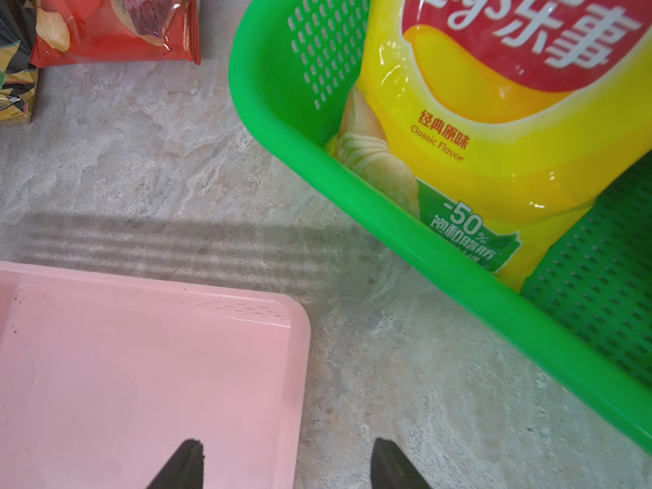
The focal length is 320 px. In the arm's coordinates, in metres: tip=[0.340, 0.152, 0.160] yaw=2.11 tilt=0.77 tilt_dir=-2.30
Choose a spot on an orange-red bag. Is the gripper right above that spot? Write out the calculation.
Orange-red bag: at (114, 12)
Where the gripper would land: (346, 399)
Error right in the image ≈ -0.194 m
Error up in the image ≈ 0.313 m
Image right, in the arm's axes = (cos(yaw), sin(yaw)) = (cos(2.11), sin(2.11)) = (-0.513, 0.858)
Image up, in the arm's axes = (-sin(yaw), cos(yaw)) = (-0.858, -0.513)
Move = error right × image right + error up × image up = -0.194 × (-0.513, 0.858) + 0.313 × (-0.858, -0.513) = (-0.169, -0.327) m
Target = tip + move = (0.340, 0.152) + (-0.169, -0.327) = (0.171, -0.175) m
Distance to move = √((-0.169)² + (-0.327)²) = 0.368 m
Lined up (within 0.02 m)? 0.368 ≥ 0.02, so no
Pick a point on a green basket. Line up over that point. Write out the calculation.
Green basket: at (592, 319)
Where the gripper would land: (346, 399)
Error right in the image ≈ 0.154 m
Error up in the image ≈ 0.050 m
Image right, in the arm's axes = (cos(yaw), sin(yaw)) = (cos(2.11), sin(2.11)) = (-0.513, 0.858)
Image up, in the arm's axes = (-sin(yaw), cos(yaw)) = (-0.858, -0.513)
Move = error right × image right + error up × image up = 0.154 × (-0.513, 0.858) + 0.050 × (-0.858, -0.513) = (-0.122, 0.106) m
Target = tip + move = (0.340, 0.152) + (-0.122, 0.106) = (0.218, 0.258) m
Distance to move = √((-0.122)² + 0.106²) = 0.162 m
Lined up before the move (within 0.02 m)? 0.162 ≥ 0.02, so no
